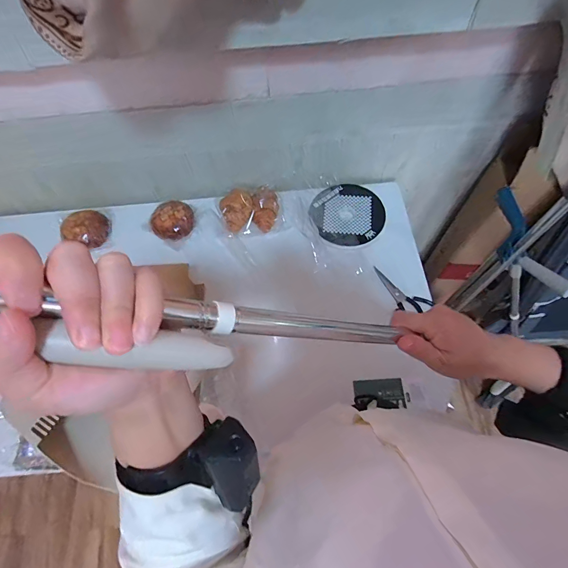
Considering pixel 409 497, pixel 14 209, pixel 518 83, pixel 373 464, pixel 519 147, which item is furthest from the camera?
pixel 14 209

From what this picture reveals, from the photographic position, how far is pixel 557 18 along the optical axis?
0.50 meters

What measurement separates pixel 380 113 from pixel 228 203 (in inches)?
14.87

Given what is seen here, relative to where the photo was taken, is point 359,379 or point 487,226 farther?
point 487,226

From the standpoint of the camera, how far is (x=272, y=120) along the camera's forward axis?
678 mm

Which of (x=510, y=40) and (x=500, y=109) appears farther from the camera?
(x=500, y=109)

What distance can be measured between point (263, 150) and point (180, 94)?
0.20 m

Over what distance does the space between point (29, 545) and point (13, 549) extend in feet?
0.16

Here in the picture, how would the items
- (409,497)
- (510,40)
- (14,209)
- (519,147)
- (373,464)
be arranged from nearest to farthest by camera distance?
(409,497), (373,464), (510,40), (519,147), (14,209)

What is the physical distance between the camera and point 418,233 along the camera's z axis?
3.444 ft

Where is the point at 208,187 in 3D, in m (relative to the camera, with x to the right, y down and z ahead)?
(-0.188, -0.242, 0.830)

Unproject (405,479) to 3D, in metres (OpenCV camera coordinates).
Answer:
(0.083, 0.134, 0.228)

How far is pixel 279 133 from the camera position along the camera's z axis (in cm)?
70.7

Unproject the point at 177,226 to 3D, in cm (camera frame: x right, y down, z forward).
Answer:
(-24.7, -13.5, 77.1)

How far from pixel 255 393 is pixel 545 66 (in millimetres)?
784

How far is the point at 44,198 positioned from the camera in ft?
2.72

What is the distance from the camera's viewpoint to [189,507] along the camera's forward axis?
0.750 ft

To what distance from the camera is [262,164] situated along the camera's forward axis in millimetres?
771

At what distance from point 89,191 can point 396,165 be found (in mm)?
768

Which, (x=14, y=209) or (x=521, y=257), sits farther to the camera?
(x=14, y=209)

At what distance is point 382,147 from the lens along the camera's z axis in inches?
29.94

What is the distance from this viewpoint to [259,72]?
1.929 ft

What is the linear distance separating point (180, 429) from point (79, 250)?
0.14 metres
